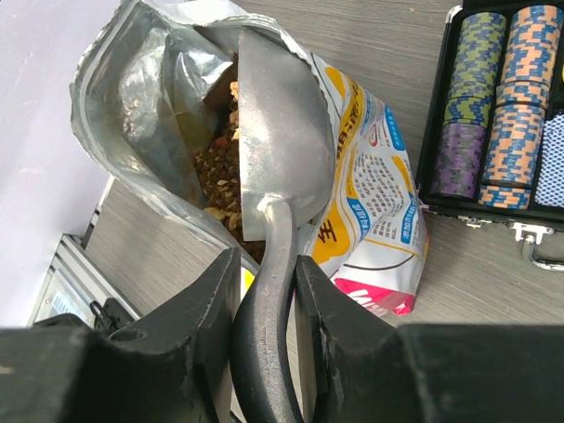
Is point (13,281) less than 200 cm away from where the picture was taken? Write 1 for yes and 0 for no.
1
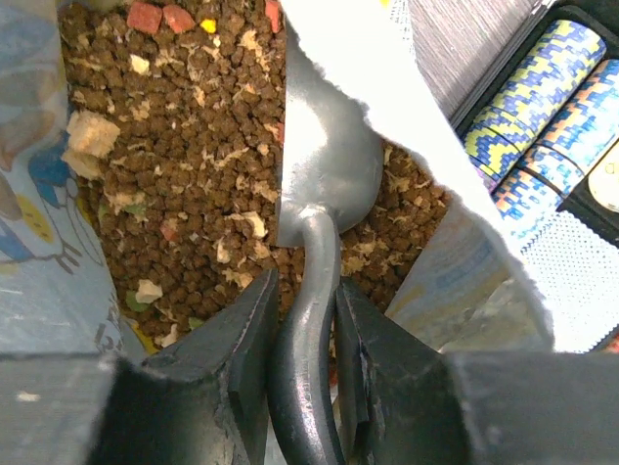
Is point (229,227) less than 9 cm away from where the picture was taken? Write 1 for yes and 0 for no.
0
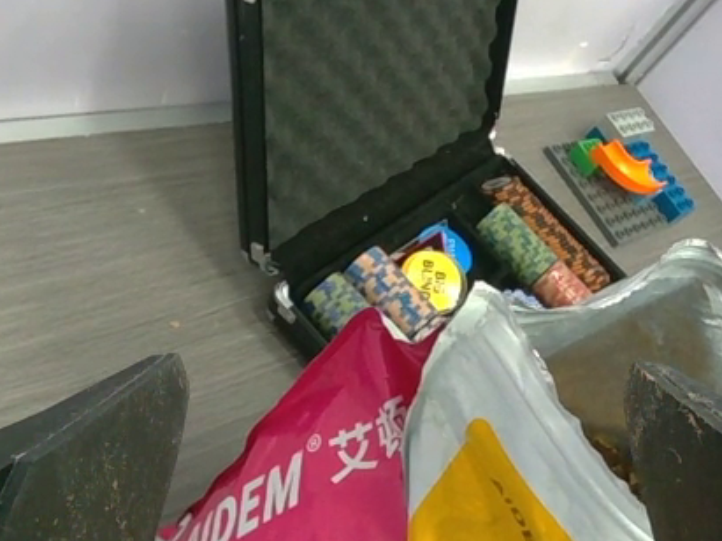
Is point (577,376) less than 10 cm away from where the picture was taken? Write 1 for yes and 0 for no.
0
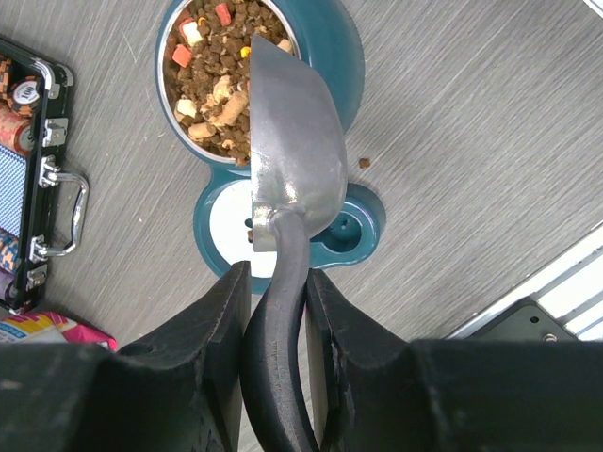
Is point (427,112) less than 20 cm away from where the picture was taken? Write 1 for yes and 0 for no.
0
